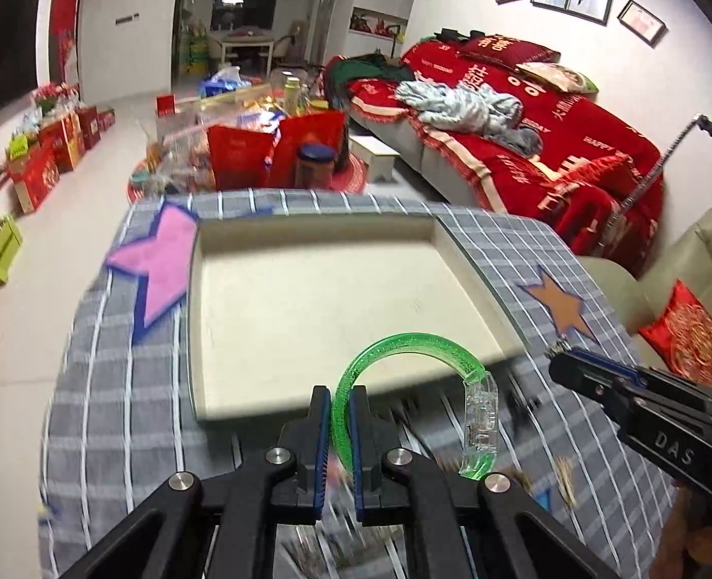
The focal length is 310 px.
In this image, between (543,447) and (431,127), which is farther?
(431,127)

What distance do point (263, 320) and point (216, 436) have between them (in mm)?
110

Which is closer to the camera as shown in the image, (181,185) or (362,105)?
(181,185)

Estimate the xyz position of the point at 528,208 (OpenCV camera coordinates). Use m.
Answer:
(0.600, -0.289, 0.947)

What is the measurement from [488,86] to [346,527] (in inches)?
85.05

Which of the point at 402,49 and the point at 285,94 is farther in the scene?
the point at 402,49

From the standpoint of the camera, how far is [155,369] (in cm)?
20.9

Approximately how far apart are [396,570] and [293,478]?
0.163m

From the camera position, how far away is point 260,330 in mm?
257

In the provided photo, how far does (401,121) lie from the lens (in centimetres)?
159.4

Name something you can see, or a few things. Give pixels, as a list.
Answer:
- green bangle (413, 343)

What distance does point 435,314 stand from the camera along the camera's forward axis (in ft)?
1.024

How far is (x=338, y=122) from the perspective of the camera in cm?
72.9

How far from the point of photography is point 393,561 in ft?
0.486

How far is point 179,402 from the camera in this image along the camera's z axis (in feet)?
0.644

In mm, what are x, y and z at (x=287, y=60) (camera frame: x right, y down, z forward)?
(-1125, -4067, 4356)

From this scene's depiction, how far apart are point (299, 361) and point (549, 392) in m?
0.259

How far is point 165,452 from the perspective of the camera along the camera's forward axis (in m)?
0.167
